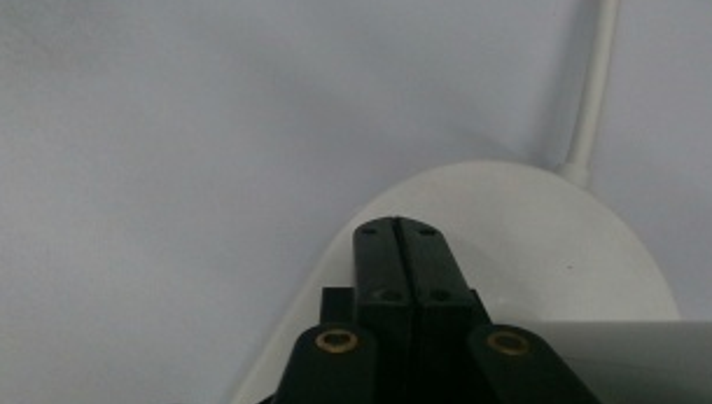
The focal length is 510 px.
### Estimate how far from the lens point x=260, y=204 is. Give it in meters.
Approximately 0.145 meters

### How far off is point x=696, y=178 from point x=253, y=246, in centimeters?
Approximately 15.2 centimeters

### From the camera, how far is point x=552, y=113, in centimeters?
Approximately 17.3 centimeters

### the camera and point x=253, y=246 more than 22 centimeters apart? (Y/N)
N

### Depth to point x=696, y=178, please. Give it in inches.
Approximately 7.0 inches

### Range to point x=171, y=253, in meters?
Approximately 0.137 meters

